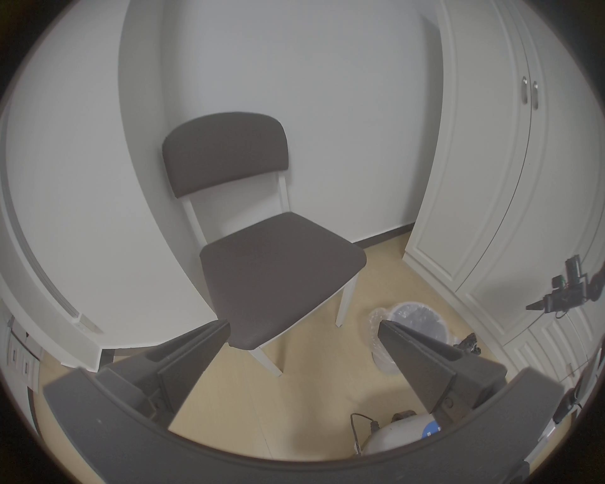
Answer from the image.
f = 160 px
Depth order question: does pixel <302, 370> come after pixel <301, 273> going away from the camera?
Yes
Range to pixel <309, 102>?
0.484 metres
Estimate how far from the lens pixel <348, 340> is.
0.622 metres
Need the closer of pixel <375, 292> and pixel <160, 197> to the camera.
Pixel <160, 197>
